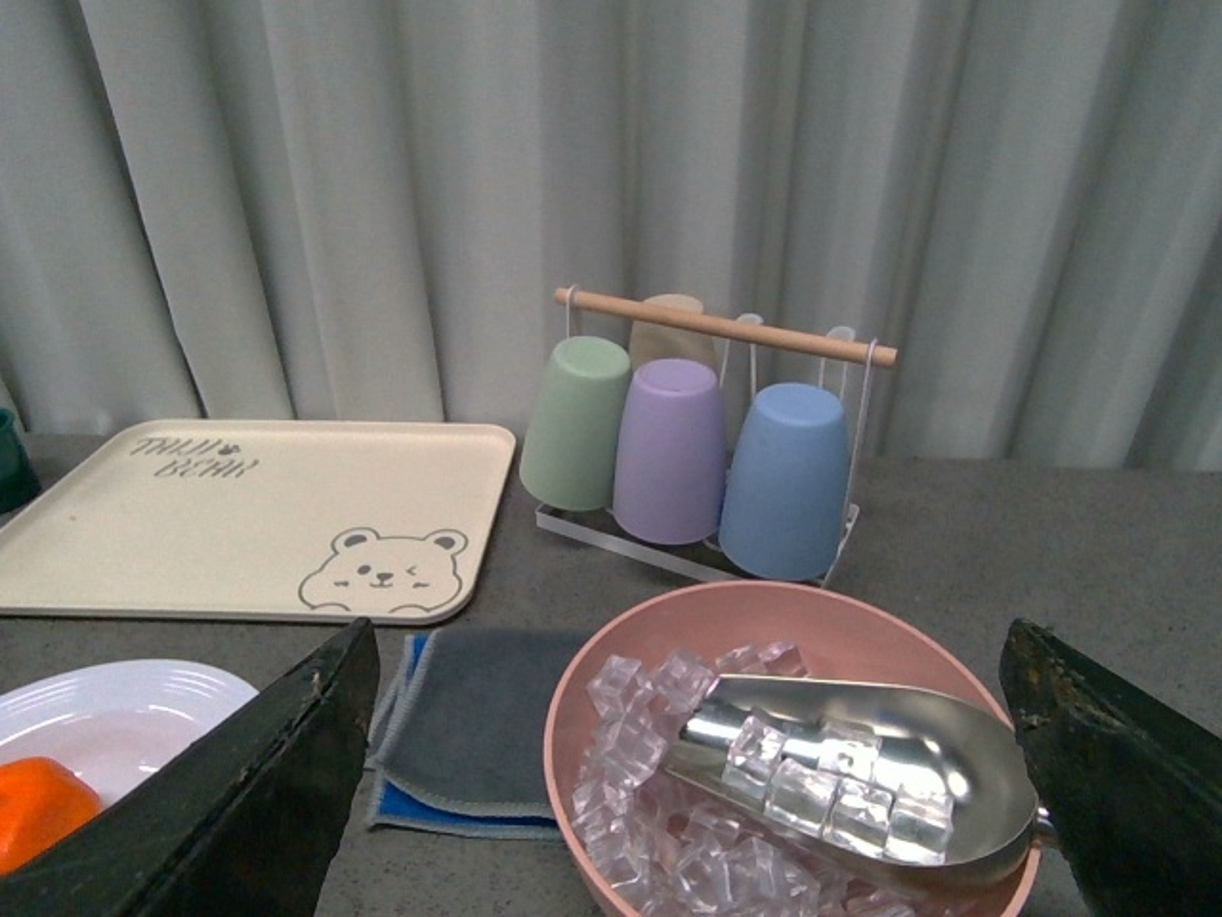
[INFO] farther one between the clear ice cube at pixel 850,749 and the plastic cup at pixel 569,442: The plastic cup
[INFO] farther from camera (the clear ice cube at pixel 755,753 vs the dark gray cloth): The dark gray cloth
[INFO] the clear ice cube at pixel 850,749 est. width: 23 mm
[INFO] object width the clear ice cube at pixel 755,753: 21 mm
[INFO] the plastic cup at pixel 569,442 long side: 122 mm
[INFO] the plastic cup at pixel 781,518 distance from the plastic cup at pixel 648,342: 190 mm
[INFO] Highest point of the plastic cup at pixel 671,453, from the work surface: 163 mm
